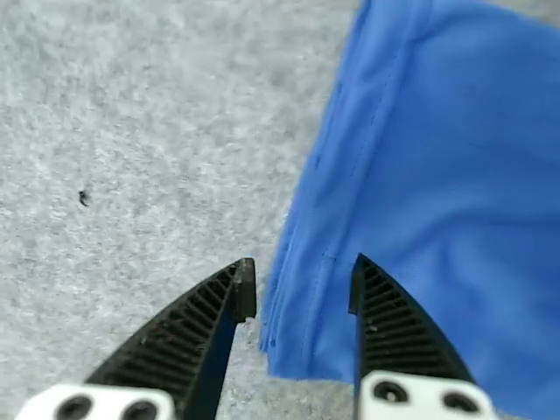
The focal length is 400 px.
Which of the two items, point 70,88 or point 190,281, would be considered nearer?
point 70,88

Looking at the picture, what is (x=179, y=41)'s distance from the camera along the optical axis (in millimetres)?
144

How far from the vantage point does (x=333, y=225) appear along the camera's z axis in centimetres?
15.8

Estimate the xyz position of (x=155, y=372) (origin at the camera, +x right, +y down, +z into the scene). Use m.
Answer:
(-0.023, 0.034, 0.082)

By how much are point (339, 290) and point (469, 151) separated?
0.244ft

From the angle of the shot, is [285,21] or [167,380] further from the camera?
[285,21]

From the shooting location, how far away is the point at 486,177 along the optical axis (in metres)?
0.151

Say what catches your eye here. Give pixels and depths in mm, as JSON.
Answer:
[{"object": "blue shirt", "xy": [437, 175], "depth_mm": 151}]

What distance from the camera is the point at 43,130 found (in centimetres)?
15.5

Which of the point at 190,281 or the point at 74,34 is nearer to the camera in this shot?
the point at 74,34

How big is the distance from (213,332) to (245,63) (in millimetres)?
96

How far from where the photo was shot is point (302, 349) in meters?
0.179

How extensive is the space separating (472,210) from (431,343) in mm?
83

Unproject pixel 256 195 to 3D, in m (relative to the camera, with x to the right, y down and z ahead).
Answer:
(-0.005, -0.004, 0.162)

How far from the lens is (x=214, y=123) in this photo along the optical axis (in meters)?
0.153

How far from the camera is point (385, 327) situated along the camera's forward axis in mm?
94

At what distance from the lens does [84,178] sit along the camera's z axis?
0.529 feet
